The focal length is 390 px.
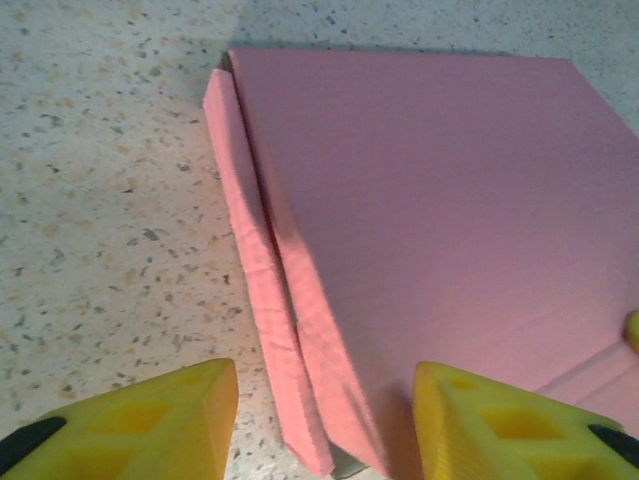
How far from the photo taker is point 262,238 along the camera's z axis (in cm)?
11.6

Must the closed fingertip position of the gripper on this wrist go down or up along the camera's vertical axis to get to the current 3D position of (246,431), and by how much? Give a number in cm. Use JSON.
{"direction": "down", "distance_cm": 3.3}

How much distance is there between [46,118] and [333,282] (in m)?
0.102

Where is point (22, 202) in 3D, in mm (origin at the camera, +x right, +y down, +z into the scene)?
(-88, -11, 114)

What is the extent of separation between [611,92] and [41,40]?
0.351 meters

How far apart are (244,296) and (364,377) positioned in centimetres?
6.2

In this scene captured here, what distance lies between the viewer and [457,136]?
14.7 centimetres

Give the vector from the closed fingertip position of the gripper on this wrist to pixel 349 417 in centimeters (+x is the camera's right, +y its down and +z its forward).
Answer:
(0.6, 1.1, 0.5)

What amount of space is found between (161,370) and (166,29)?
0.119 metres

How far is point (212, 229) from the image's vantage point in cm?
13.8

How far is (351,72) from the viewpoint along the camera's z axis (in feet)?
0.460

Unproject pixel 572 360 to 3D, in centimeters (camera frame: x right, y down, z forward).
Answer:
(7.8, 3.7, 11.8)

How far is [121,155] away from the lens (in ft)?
0.419

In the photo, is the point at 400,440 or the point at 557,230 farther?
the point at 557,230

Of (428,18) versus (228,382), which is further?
(428,18)

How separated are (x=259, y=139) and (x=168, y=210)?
42mm

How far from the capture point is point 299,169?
116mm

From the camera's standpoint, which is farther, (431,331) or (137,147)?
(137,147)

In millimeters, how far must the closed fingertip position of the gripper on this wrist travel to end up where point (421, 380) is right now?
23

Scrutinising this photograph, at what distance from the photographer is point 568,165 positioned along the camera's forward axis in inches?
6.53

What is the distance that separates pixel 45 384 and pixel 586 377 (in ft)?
0.528

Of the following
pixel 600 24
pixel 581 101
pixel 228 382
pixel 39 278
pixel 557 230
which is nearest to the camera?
pixel 228 382

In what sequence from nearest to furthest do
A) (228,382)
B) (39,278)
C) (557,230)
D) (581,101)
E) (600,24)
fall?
(228,382) < (39,278) < (557,230) < (581,101) < (600,24)

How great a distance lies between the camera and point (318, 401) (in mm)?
113

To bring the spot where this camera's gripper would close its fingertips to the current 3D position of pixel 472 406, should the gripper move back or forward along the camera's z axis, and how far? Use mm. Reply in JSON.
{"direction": "back", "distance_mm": 24}

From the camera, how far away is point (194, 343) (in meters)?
0.131

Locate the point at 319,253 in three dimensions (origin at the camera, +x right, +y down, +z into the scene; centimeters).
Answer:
(0.0, 0.4, 10.6)
